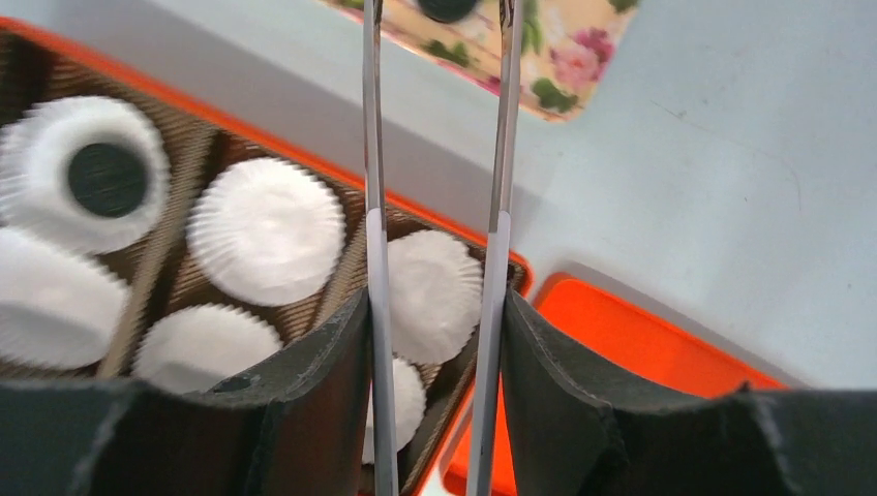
<question>If the picture were mirrored horizontally, on which side of the black cookie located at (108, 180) would the white paper liner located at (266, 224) show up, right or left?</question>
<answer>left</answer>
<question>If a laser pointer held at the black cookie put its dot on the white paper liner, in which direction across the image was it shining, left or right?</question>
<answer>right</answer>
